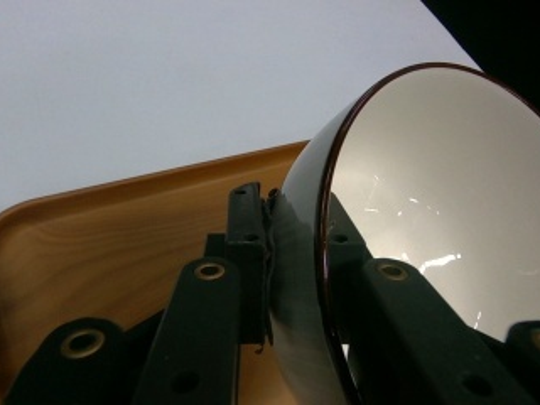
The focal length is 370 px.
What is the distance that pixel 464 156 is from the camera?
0.539 feet

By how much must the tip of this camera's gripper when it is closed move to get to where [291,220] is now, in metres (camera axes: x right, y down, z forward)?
(0.003, 0.002, -0.021)

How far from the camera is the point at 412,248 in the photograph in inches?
6.99

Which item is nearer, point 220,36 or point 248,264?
point 248,264

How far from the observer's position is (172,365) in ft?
0.163

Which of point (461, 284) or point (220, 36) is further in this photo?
point (220, 36)

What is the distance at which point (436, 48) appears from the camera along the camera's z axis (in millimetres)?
500

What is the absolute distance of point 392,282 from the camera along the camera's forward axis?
0.070 m

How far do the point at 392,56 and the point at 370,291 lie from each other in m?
0.426

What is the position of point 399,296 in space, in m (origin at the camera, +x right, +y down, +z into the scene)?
(0.023, 0.017, 0.066)

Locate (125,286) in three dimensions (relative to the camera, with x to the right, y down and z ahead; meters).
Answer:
(-0.072, 0.041, 0.177)

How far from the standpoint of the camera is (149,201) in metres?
0.203

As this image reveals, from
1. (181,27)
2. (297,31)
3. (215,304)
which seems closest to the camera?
(215,304)

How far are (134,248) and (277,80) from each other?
7.80 inches

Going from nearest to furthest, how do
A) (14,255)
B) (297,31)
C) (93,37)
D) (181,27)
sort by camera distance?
1. (14,255)
2. (93,37)
3. (181,27)
4. (297,31)

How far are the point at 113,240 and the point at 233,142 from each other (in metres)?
0.111

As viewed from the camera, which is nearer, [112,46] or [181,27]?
[112,46]

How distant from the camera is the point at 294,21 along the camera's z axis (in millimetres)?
379

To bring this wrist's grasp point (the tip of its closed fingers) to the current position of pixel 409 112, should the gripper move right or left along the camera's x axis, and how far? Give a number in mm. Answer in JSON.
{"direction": "right", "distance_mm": 51}

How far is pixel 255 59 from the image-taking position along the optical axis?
317 mm

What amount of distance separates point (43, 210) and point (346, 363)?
16.2cm

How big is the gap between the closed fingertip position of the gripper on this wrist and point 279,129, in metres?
0.183

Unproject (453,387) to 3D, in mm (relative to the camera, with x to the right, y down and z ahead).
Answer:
(23, 24, 48)

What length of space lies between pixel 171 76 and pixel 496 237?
224mm

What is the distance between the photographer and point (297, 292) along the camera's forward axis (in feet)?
0.264

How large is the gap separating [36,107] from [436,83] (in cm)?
20.8

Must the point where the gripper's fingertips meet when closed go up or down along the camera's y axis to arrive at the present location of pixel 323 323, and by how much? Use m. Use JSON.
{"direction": "down", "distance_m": 0.021}
